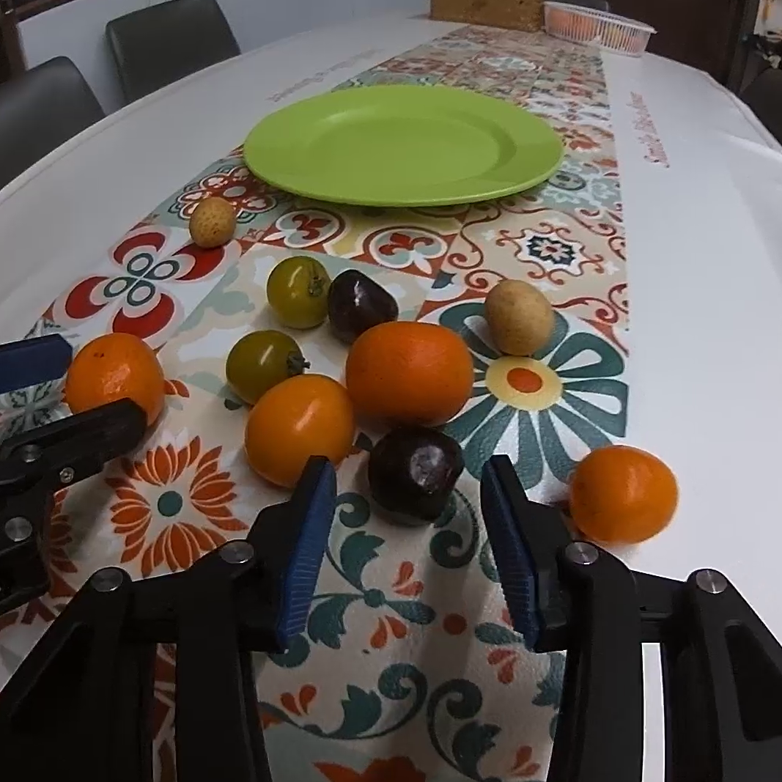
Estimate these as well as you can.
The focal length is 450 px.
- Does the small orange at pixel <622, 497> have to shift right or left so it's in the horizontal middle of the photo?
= left
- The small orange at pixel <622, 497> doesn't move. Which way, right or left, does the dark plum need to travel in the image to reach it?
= right
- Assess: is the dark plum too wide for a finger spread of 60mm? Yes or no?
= No
